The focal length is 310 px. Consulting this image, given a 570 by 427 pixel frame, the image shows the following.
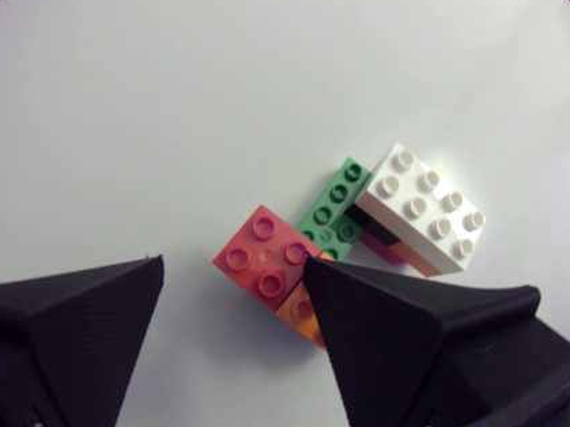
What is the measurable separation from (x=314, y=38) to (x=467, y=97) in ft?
0.471

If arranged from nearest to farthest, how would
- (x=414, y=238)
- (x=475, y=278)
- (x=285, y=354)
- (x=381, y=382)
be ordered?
(x=381, y=382)
(x=414, y=238)
(x=285, y=354)
(x=475, y=278)

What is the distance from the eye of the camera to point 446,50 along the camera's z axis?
0.778ft

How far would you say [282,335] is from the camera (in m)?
0.167

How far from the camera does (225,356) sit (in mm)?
160

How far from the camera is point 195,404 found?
0.151 metres

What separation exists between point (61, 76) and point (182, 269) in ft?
0.661

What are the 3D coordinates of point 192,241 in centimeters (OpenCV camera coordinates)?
(-5.4, 1.7, 17.5)

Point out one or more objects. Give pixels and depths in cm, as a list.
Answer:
- green brick (335, 207): 15.6 cm
- white brick (423, 207): 13.1 cm
- red-orange brick (267, 250): 12.3 cm

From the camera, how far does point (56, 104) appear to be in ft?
0.620

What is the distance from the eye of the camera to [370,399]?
6.8cm

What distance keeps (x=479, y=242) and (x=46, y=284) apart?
24.0cm

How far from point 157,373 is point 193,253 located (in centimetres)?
7.7

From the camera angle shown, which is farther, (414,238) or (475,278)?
(475,278)

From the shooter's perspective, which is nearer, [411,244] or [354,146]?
[411,244]

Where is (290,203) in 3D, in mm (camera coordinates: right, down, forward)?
(3, -6, 186)

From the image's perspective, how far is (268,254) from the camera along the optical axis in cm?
12.3

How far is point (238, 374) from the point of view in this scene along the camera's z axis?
0.159 metres
